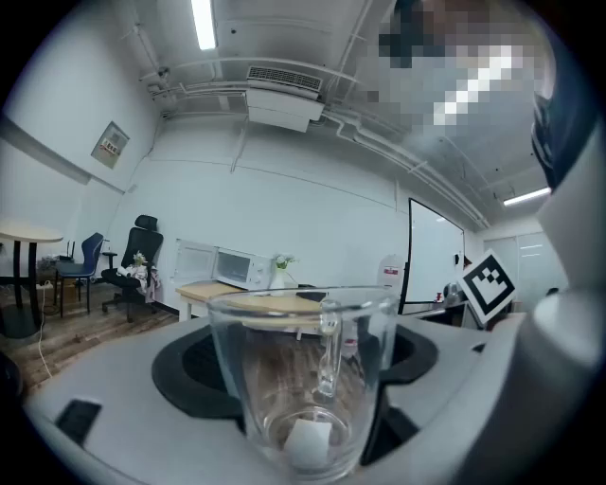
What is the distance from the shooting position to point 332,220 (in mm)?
1950

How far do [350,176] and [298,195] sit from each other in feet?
3.07

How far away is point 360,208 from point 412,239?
1.12 metres

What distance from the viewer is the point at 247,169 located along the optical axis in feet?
6.01

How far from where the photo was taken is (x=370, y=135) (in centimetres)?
156.8

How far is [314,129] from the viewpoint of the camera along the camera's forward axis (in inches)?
82.60

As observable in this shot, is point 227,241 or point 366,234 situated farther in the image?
point 366,234

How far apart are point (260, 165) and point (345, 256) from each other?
1770 millimetres

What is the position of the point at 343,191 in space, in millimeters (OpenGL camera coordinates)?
(619, 769, -2031)

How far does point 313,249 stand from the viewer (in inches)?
73.21

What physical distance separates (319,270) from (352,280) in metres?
0.52

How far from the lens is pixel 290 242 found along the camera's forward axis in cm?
181.9

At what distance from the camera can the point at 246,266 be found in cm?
100.1

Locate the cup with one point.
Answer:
(303, 379)

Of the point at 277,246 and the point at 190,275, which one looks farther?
the point at 277,246

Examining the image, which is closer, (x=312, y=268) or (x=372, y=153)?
(x=312, y=268)

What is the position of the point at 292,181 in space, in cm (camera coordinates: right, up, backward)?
(-14.0, 87.0, -191.8)

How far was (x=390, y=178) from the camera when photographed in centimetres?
224.5
